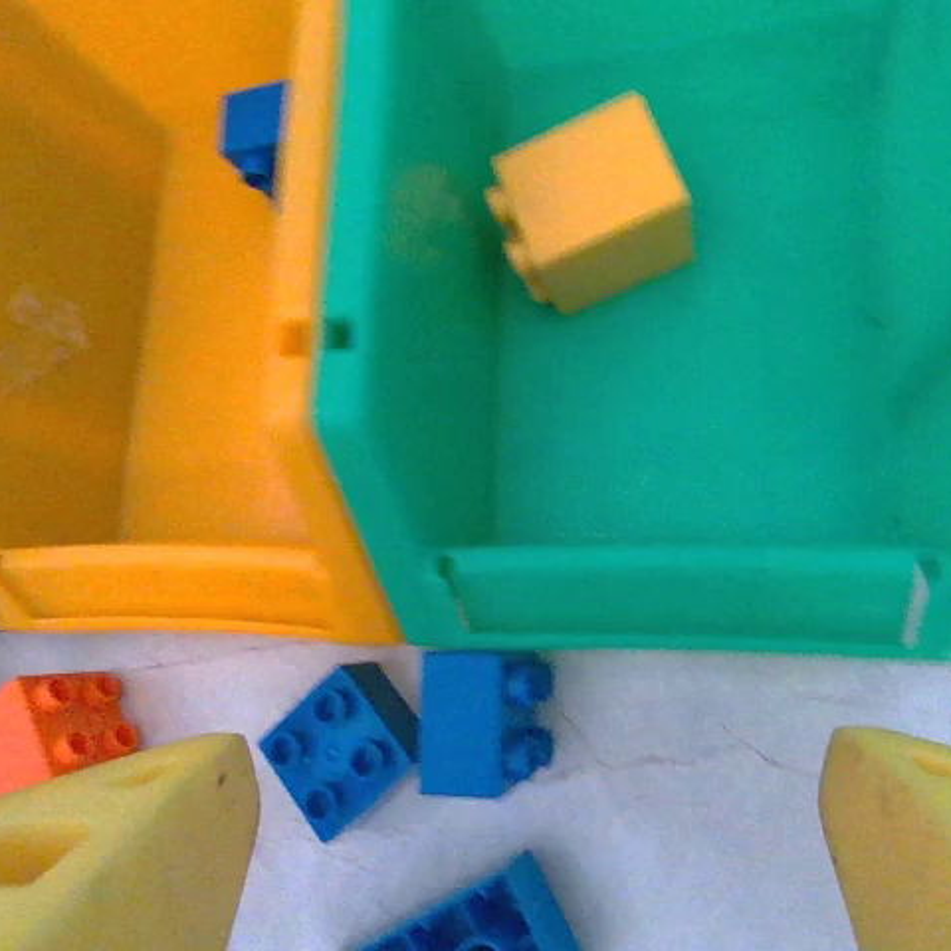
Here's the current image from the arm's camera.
If the photo were cut vertically halfway between the orange brick at (54, 724) and the yellow brick at (593, 203), would the yellow brick at (593, 203) be on the left or right piece?
Right
If the picture were flipped upside down, would the yellow brick at (593, 203) be below the orange brick at (54, 724)?
Yes
Would moving the yellow brick at (593, 203) leftward in the camera view bring it horizontally closer to the blue brick at (345, 743)?
Yes
In standard image pixel coordinates, would the check x(the blue brick at (345, 743)) < x(the orange brick at (54, 724)) pass?
No
If you faced the camera, which of your ears, right or left, would be nearer to the green plastic bin at (791, 446)?
Left
If I pad the canvas so the green plastic bin at (791, 446) ends up centred, which side needs no padding, right or left?
Left
